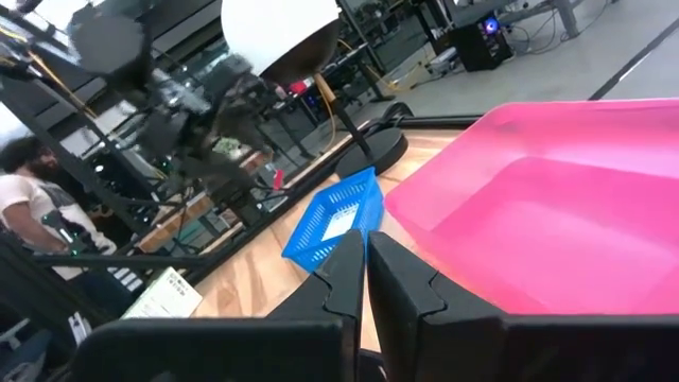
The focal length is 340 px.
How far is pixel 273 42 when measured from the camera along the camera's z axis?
0.541 metres

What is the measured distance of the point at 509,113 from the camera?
385 mm

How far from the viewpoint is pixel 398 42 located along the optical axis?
456.0 cm

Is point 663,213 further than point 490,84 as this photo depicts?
No

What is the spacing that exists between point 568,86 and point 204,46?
12.802 feet

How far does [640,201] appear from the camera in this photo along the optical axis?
0.886 feet

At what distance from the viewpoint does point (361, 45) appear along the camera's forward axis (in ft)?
14.917

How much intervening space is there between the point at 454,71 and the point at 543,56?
125.7cm

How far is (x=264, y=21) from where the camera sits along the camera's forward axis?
0.539 meters

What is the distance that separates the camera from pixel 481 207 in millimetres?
380

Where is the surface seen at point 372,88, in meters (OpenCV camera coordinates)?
(0.497, -1.421, 4.878)

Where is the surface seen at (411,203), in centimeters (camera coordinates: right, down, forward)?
(8.2, 1.5, 38.7)

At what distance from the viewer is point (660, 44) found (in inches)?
80.55

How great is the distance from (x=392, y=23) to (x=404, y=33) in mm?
209

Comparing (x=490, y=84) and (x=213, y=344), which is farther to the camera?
(x=490, y=84)

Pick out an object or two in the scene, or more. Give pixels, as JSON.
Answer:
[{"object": "person", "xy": [31, 222]}]

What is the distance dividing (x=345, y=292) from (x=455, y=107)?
3.355 metres

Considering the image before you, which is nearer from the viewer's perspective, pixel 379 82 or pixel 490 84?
pixel 490 84
